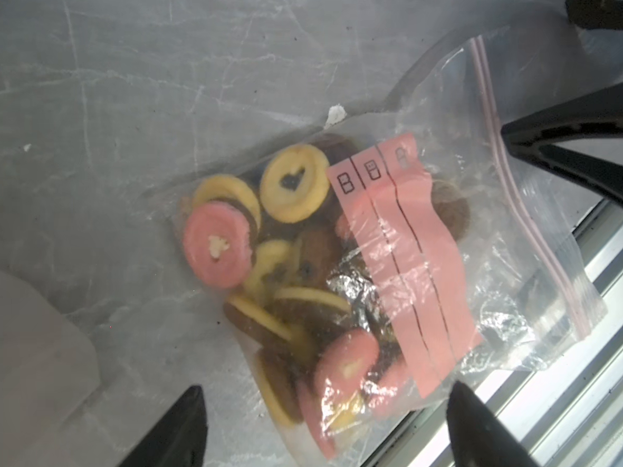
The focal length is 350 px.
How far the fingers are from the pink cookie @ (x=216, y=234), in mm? About 69 mm.
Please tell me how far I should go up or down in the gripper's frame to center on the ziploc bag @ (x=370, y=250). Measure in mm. Up 17 mm.
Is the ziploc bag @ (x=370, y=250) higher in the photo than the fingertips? Yes.
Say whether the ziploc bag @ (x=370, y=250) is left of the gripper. No.
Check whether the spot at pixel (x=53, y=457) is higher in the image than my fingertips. No.
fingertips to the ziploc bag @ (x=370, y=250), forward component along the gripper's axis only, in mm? About 43 mm.
